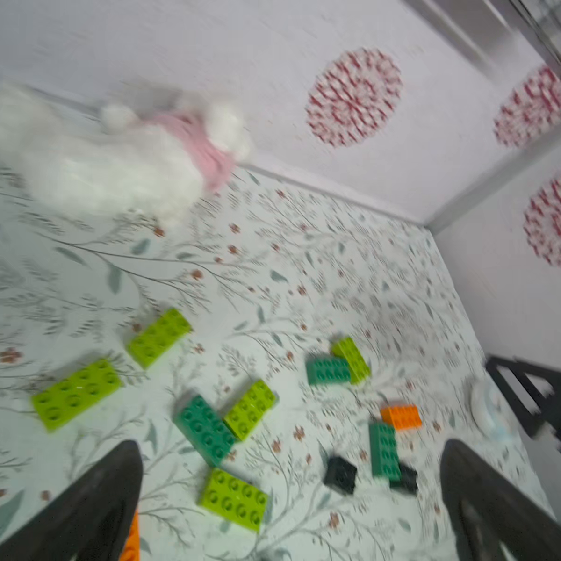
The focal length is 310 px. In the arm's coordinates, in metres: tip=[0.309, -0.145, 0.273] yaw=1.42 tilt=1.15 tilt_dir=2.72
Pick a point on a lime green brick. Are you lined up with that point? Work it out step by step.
Lime green brick: pixel (69, 396)
Going straight down, the gripper lands at: (144, 491)
Offset right in the picture ≈ -0.083 m
Offset up in the picture ≈ 0.065 m
Picture right, in the arm's axes = (cos(yaw), sin(yaw)) = (cos(1.42), sin(1.42)) = (0.150, 0.989)
Picture up, in the arm's axes = (-sin(yaw), cos(yaw)) = (-0.989, 0.150)
Move = offset right · picture right + offset up · picture up = -0.083 · (0.150, 0.989) + 0.065 · (-0.989, 0.150) = (-0.077, -0.072) m
New position = tip + move = (0.309, -0.145) + (-0.077, -0.072) = (0.232, -0.217) m
Distance to move = √((-0.077)² + (-0.072)²) = 0.105 m
Lined up (within 0.02 m)? 0.105 ≥ 0.02, so no
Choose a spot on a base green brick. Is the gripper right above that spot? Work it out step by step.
Base green brick: pixel (231, 497)
Going straight down, the gripper lands at: (144, 491)
Offset right in the picture ≈ 0.081 m
Offset up in the picture ≈ -0.004 m
Picture right, in the arm's axes = (cos(yaw), sin(yaw)) = (cos(1.42), sin(1.42)) = (0.150, 0.989)
Picture up, in the arm's axes = (-sin(yaw), cos(yaw)) = (-0.989, 0.150)
Move = offset right · picture right + offset up · picture up = 0.081 · (0.150, 0.989) + (-0.004) · (-0.989, 0.150) = (0.016, 0.080) m
New position = tip + move = (0.309, -0.145) + (0.016, 0.080) = (0.325, -0.065) m
Distance to move = √(0.016² + 0.080²) = 0.082 m
Lined up (within 0.02 m)? 0.082 ≥ 0.02, so no
